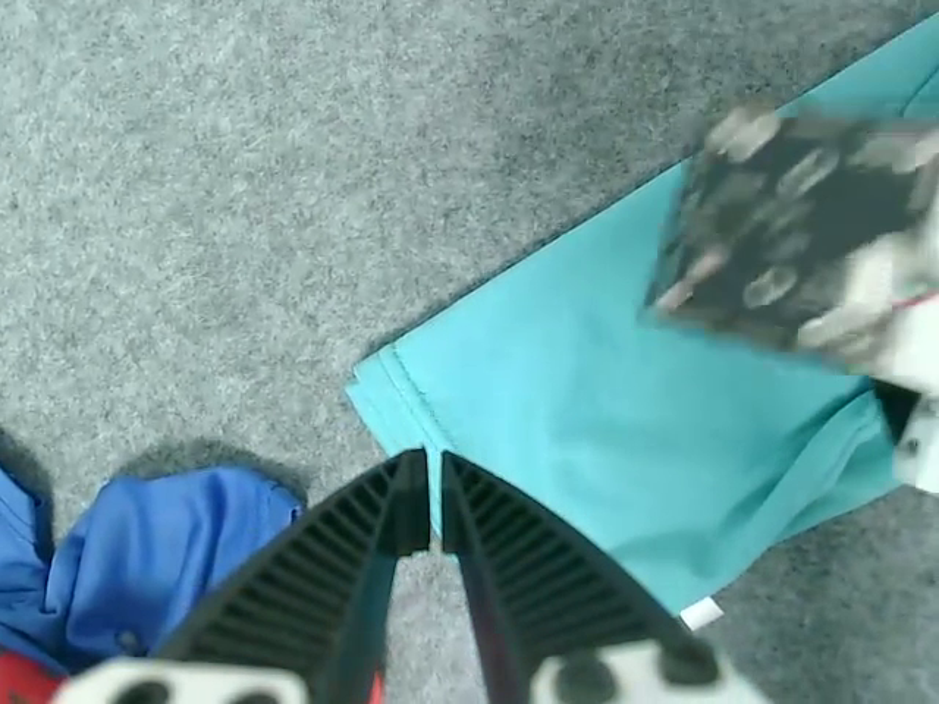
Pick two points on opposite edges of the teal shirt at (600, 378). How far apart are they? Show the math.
Actual size ≈ 14.3 cm
Opposite edges: (525, 258), (728, 581)
Size in pixels = √((728 - 525)² + (581 - 258)²) = 381 px
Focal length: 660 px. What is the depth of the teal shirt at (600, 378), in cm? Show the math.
Distance from the camera = focal length · actual size / size in pixels = 660 · 14.3 / 381 = 24.8 cm
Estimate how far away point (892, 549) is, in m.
0.246
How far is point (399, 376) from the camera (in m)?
0.261
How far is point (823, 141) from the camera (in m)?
0.102
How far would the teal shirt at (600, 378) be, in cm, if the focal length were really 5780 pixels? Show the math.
Distance from the camera = focal length · actual size / size in pixels = 5780 · 14.3 / 381 = 216.9 cm
